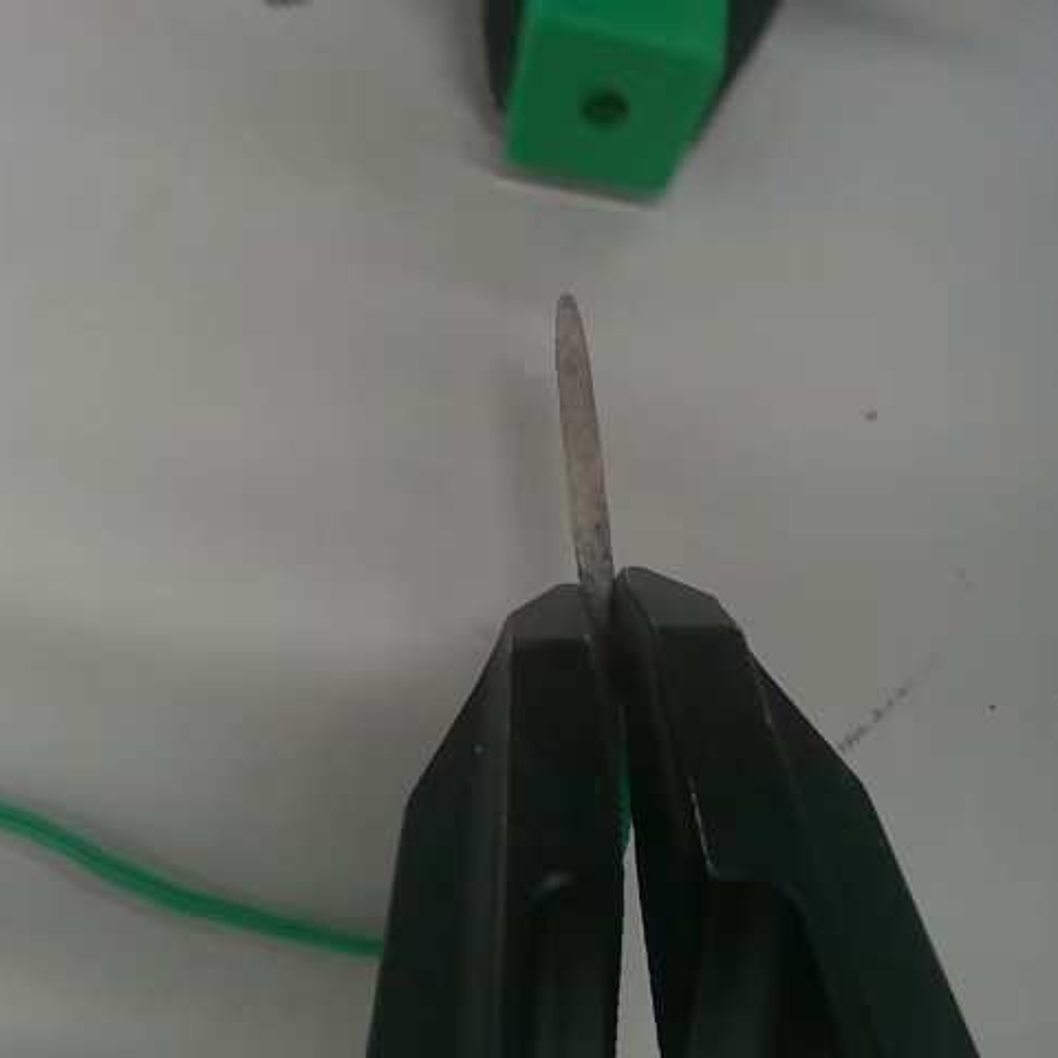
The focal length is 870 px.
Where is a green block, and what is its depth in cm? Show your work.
Position in the image: (616, 82)
Edge pixels: (513, 85), (713, 100)
Size in the image = √((713 - 513)² + (100 - 85)²) = 201 px
Real size ≈ 2.8 cm
Depth = focal length · real size / size in the image = 870 · 2.8 / 201 = 12.1 cm
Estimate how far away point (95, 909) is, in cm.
9.7
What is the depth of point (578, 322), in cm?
12.2
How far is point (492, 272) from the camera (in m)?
0.14
